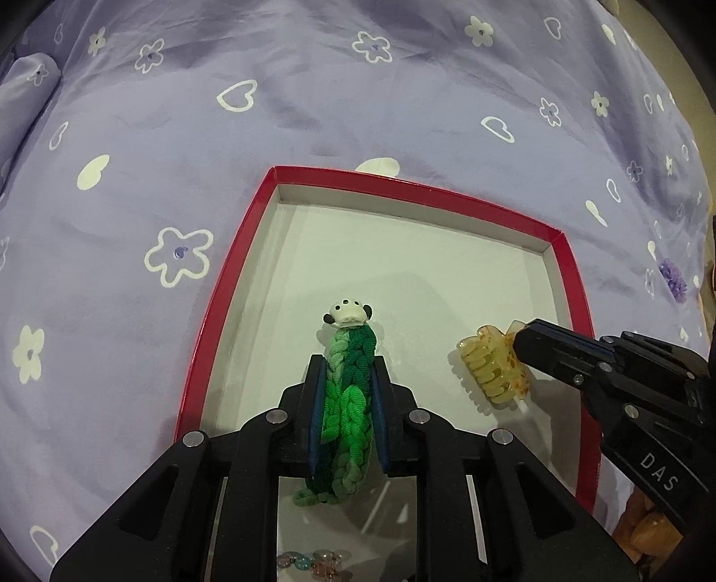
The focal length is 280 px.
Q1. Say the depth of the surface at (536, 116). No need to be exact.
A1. about 9 in

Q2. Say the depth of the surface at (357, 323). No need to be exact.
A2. about 5 in

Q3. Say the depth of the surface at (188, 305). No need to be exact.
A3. about 5 in

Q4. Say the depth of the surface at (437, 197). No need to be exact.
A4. about 6 in

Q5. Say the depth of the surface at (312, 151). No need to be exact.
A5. about 7 in

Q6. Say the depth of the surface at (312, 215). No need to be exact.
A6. about 6 in

